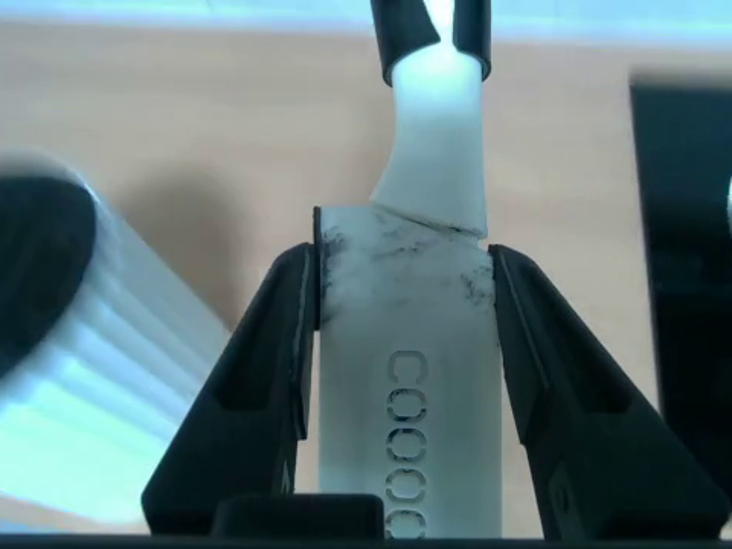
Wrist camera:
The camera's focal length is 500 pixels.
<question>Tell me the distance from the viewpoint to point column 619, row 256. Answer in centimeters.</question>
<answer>45.6 cm</answer>
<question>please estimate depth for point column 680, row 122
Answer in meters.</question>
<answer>0.513 m</answer>
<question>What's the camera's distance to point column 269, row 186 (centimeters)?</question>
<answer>53.9 cm</answer>
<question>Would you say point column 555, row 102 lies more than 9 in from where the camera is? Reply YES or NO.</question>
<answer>YES</answer>
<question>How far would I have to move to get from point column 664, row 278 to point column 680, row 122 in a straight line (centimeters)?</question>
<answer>19.0 cm</answer>
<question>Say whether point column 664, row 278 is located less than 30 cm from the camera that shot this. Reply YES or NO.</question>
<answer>NO</answer>
